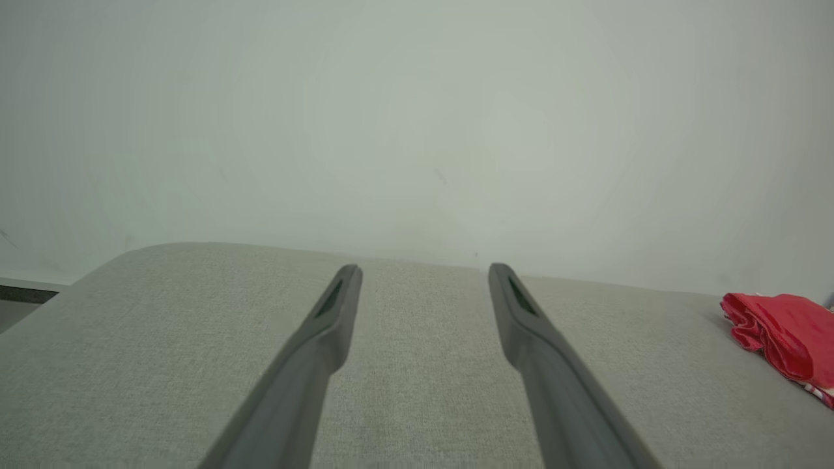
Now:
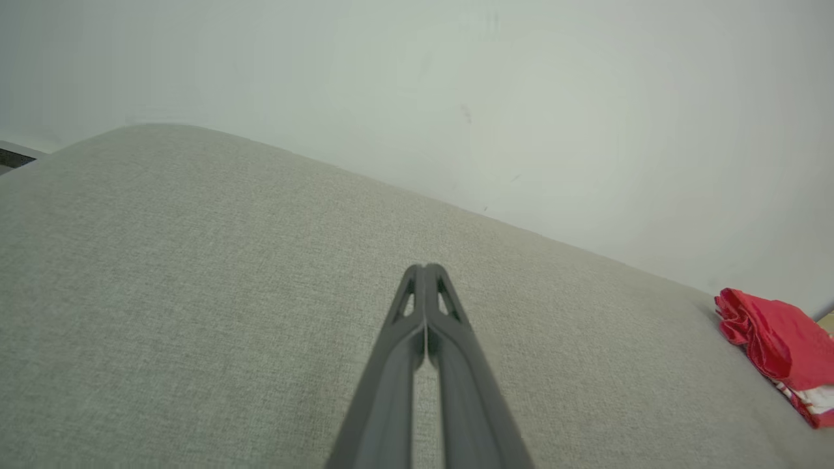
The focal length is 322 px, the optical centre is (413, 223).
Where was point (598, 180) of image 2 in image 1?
[579, 205]
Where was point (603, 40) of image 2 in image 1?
[546, 83]
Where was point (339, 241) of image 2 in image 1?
hidden
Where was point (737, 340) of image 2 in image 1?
[752, 346]
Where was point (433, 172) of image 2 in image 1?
[420, 232]
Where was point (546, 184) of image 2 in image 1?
[531, 219]
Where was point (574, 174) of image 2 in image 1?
[554, 205]
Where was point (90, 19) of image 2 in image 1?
[79, 157]
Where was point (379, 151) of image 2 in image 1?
[364, 223]
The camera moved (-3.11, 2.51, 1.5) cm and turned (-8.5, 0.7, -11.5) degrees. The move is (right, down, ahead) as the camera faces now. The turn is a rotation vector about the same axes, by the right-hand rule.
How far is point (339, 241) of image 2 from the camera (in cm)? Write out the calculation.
Match in image 1: hidden, so can't triangulate
Depth ~ 27.0 cm
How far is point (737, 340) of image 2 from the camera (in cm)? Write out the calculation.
Match in image 1: (752, 346)
Lens distortion: too large to triangulate
Depth ~ 37.8 cm
